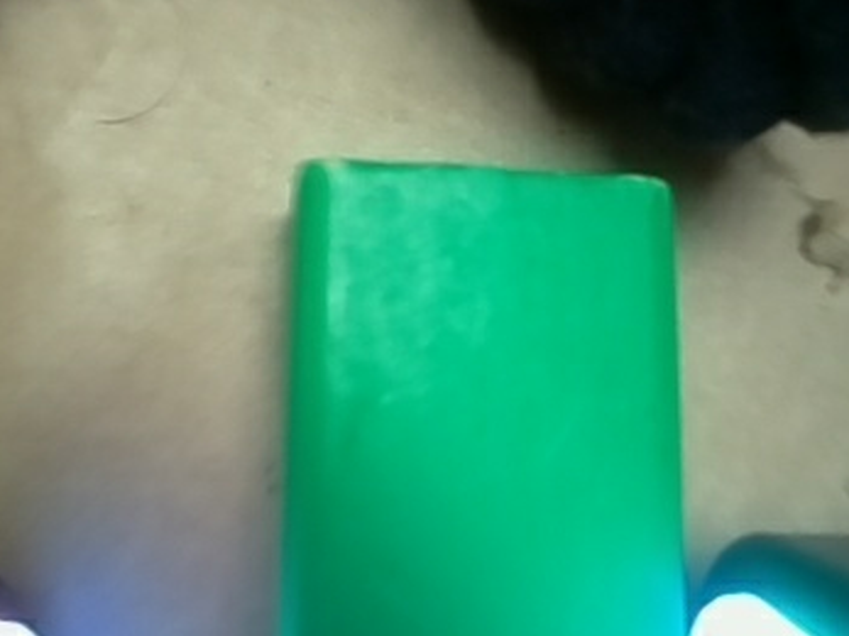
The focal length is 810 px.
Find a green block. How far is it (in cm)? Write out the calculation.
Pixel: (485, 544)
Edges: (285, 538), (681, 538)
Size in the image = 681 - 285 = 396 px
Physical size ≈ 2.8 cm
Depth = focal length * physical size / size in the image = 810 * 2.8 / 396 = 5.7 cm
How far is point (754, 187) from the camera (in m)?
0.07
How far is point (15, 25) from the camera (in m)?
0.07
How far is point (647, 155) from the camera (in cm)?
7.4
